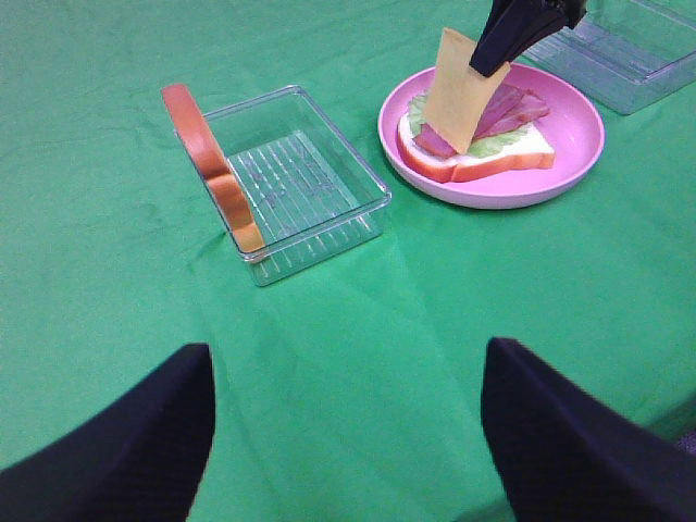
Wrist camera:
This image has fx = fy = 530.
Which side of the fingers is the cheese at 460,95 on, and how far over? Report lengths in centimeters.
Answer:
right by 10.5
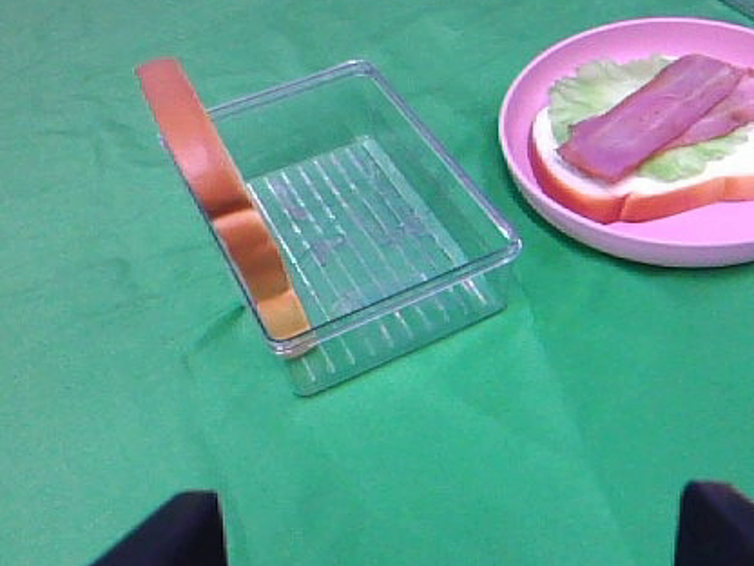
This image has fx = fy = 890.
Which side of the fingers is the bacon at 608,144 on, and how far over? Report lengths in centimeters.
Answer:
right by 9.7
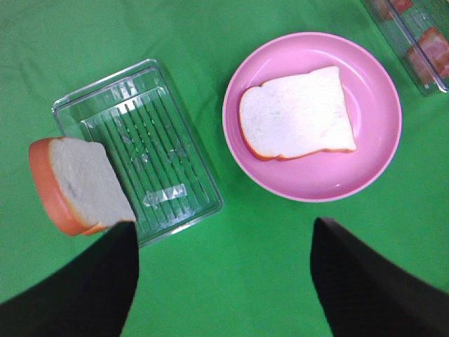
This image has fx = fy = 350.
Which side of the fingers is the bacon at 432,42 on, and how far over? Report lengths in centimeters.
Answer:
right by 23.0
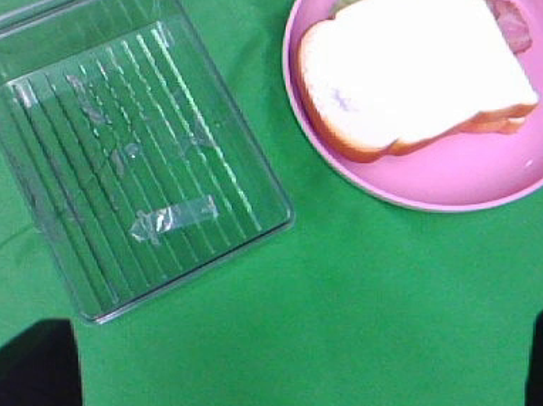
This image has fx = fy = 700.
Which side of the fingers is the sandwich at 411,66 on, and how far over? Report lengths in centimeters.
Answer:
right by 7.2
